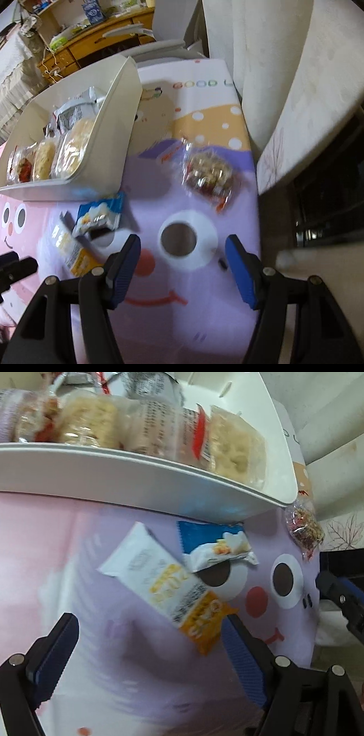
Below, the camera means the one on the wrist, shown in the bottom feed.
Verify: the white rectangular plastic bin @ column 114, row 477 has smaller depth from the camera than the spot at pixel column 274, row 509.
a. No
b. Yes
b
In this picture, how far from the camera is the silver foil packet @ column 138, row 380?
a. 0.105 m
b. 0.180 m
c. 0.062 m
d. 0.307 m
b
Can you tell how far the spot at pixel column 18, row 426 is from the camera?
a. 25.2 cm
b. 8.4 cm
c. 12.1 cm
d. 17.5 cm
c
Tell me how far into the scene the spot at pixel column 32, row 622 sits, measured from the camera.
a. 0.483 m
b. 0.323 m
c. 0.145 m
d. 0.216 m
c
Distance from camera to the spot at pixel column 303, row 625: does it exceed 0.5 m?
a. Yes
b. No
b
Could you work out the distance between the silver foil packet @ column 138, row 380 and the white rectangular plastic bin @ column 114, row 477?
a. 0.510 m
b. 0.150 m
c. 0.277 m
b
